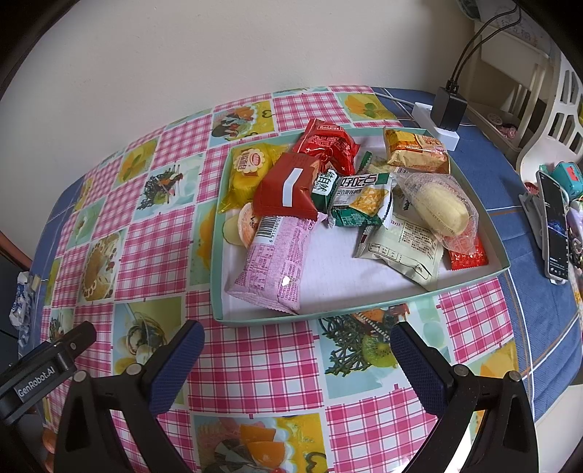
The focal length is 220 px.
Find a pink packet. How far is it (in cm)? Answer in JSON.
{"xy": [268, 281], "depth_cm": 17.4}
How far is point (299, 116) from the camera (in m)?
0.343
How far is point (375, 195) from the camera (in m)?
0.187
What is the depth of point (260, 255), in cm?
17.9
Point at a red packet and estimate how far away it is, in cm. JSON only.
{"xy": [328, 142], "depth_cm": 23.0}
